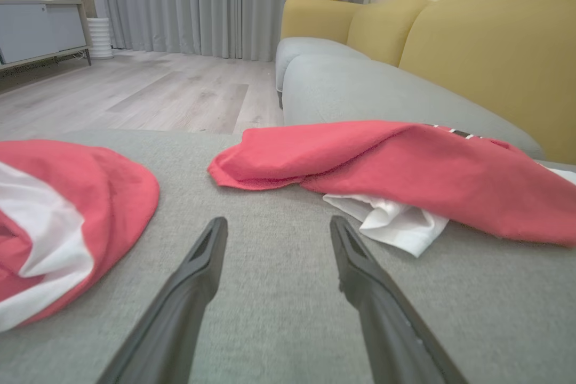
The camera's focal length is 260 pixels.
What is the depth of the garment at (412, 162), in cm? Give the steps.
Actual span ~ 5.8 cm
Edge pixels: (405, 203), (420, 124)
Apparent span = sqrt((420 - 405)**2 + (203 - 124)**2) = 80 px
Distance from the camera = focal length * actual span / apparent span = 260 * 5.8 / 80 = 18.9 cm
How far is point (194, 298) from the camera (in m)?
0.075
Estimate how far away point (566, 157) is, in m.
0.572
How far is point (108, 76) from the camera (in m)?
2.001
